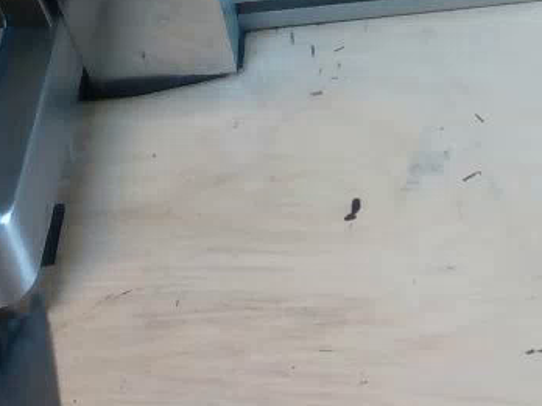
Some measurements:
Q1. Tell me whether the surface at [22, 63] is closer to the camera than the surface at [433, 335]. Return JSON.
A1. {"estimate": false}

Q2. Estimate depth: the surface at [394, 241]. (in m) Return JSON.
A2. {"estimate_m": 0.408}

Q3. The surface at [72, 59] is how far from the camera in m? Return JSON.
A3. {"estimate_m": 0.474}

